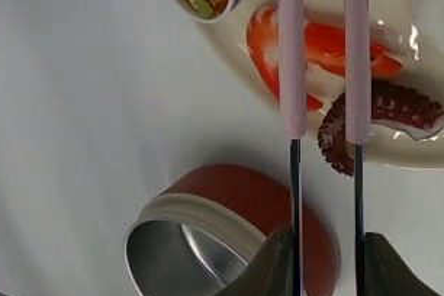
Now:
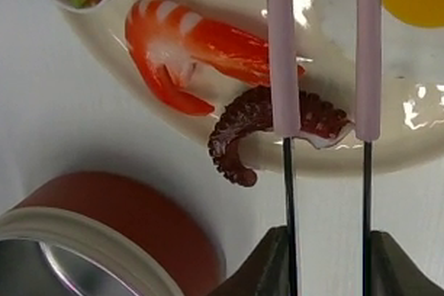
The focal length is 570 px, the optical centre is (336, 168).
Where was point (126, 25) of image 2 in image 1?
[247, 32]
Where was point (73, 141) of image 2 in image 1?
[208, 137]
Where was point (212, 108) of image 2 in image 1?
[321, 104]
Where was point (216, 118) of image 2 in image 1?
[324, 113]
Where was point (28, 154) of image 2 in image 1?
[173, 149]
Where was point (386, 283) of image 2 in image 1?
on the gripper
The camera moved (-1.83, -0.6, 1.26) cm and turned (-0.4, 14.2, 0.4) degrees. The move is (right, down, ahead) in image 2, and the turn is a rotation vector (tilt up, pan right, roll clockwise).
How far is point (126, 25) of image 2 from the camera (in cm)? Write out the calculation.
Same point in image 1: (247, 32)
Lens distortion: small
Without the rotation = (247, 32) rotated by (0.4, -14.2, -0.4) degrees = (92, 19)
Shift in x = 92 - 126 = -34 px
Pixels from centre = 92 - 336 = -244 px
Depth = (focal length × move right - pixels from centre × move ahead) / shift = (570 × (-1.83) - (-244) × 1.26) / (-34) = (-1043.1 - (-307.44)) / (-34) = -735.66 / (-34) = 21.6 cm
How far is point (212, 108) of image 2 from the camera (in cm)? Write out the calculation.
Same point in image 1: (321, 104)
Lens distortion: small
Without the rotation = (321, 104) rotated by (0.4, -14.2, -0.4) degrees = (175, 98)
Shift in x = 175 - 212 = -37 px
Pixels from centre = 175 - 336 = -161 px
Depth = (focal length × move right - pixels from centre × move ahead) / shift = (570 × (-1.83) - (-161) × 1.26) / (-37) = (-1043.1 - (-202.86)) / (-37) = -840.24 / (-37) = 22.7 cm
